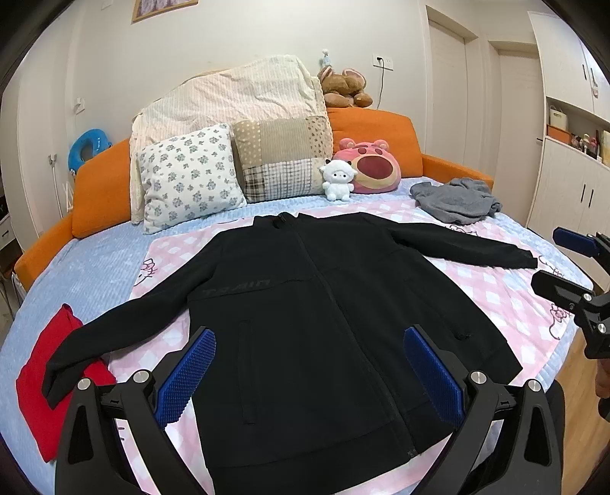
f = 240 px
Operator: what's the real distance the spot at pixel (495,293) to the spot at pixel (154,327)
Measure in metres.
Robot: approx. 0.686 metres
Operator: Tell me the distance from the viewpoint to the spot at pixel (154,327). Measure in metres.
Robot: approx. 0.355 metres
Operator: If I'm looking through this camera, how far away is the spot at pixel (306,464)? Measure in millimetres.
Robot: approx. 184 millimetres
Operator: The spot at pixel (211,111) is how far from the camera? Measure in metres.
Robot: approx. 0.839 metres
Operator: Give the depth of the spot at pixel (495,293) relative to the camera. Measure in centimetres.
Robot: approx. 38.2 centimetres
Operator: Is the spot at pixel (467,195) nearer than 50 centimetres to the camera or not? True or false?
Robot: false
